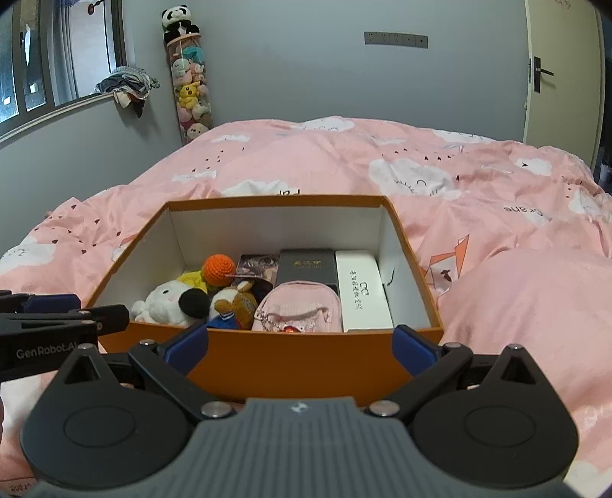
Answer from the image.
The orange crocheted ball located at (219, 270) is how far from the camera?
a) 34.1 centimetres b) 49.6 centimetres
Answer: a
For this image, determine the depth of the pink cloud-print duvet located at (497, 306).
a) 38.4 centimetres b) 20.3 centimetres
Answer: b
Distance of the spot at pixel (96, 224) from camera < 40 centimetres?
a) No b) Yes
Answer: a
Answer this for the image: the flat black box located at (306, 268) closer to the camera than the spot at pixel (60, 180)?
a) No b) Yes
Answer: b
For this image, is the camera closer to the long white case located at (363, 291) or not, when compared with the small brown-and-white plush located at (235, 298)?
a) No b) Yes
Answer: a
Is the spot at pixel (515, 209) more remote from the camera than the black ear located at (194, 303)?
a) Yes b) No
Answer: a
